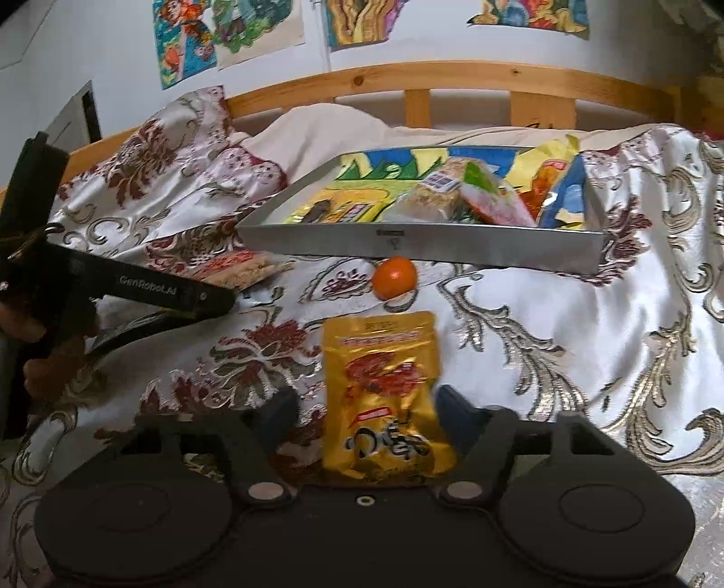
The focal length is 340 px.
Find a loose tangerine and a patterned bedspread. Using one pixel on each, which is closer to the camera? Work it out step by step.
Loose tangerine: pixel (395, 277), depth: about 23.4 cm
Patterned bedspread: pixel (566, 326), depth: about 16.6 cm
Depths: 16.6 < 23.4
Closer: patterned bedspread
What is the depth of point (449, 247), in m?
0.25
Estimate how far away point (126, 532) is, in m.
0.04
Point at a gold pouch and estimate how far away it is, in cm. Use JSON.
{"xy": [385, 398], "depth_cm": 15.5}
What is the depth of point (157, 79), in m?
0.69
